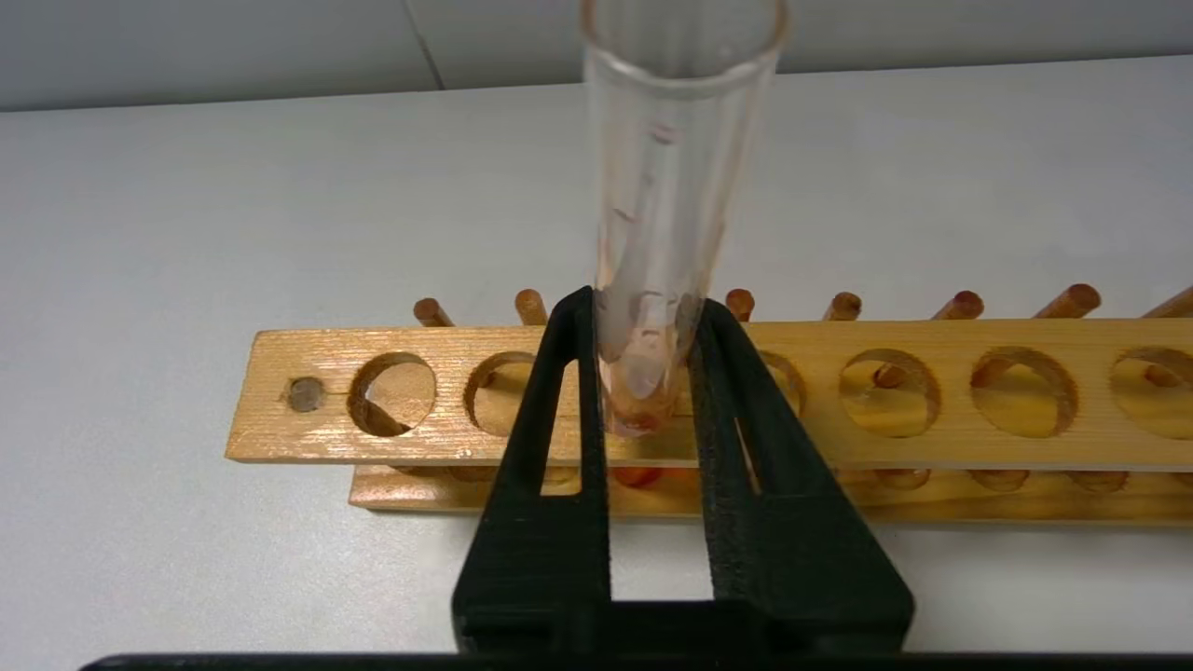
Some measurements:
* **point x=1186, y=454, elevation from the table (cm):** 9.1
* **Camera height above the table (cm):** 22.9
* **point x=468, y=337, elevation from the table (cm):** 9.2
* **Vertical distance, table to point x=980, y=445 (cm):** 9.2
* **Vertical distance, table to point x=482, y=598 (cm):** 15.7
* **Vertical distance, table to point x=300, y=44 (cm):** 2.9
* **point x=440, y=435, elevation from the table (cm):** 9.1
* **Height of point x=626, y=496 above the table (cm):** 1.7
